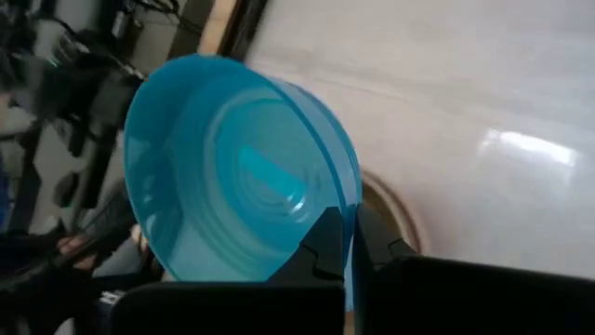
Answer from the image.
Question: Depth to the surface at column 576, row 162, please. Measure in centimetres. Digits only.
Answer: 24.1

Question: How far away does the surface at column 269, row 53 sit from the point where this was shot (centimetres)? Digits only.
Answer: 53.4

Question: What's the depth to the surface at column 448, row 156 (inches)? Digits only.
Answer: 12.2

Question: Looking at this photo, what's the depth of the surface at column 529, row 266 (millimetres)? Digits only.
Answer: 250

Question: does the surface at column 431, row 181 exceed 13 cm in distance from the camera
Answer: Yes.

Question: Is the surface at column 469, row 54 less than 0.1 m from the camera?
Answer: No.

